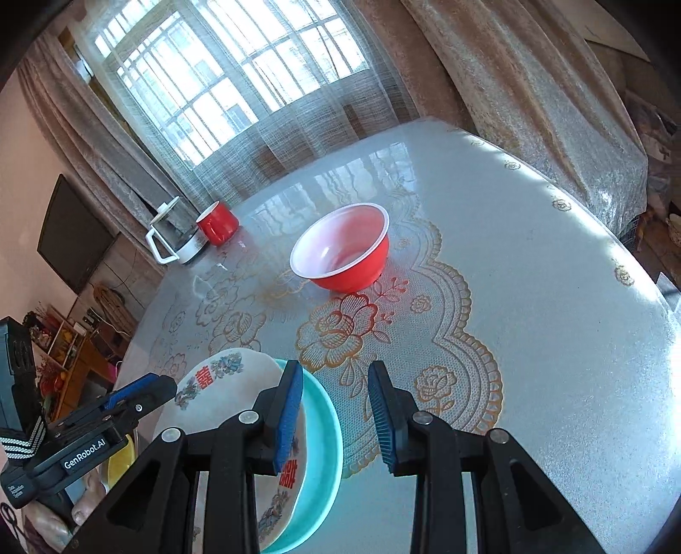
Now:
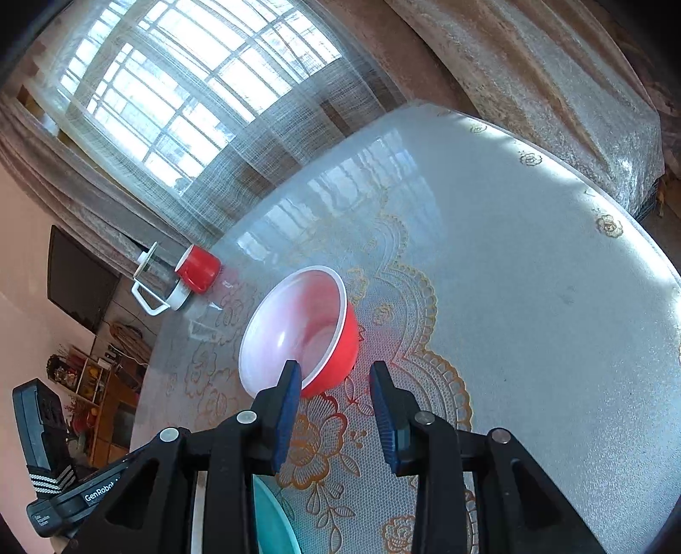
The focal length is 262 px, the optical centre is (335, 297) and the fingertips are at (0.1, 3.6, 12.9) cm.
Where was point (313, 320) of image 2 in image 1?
[351, 243]
